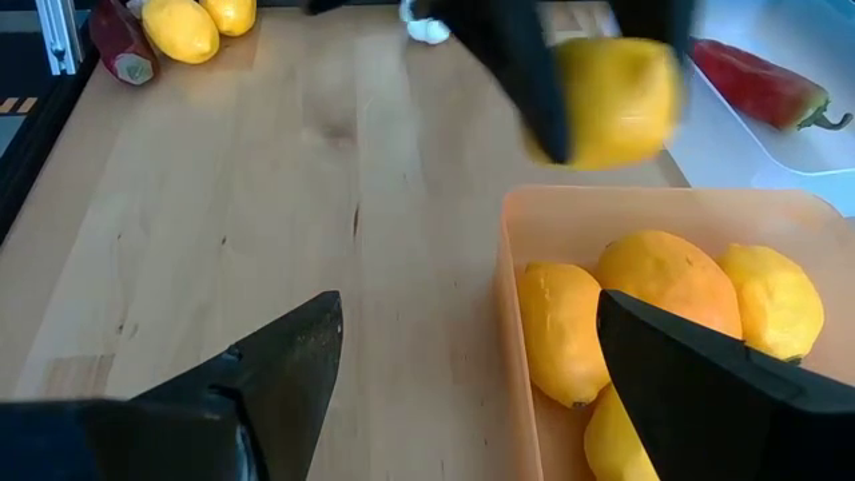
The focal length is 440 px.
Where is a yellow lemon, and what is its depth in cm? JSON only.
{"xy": [782, 313], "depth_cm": 22.3}
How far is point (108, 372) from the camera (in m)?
0.240
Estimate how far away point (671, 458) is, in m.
0.079
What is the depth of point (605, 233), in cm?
26.3
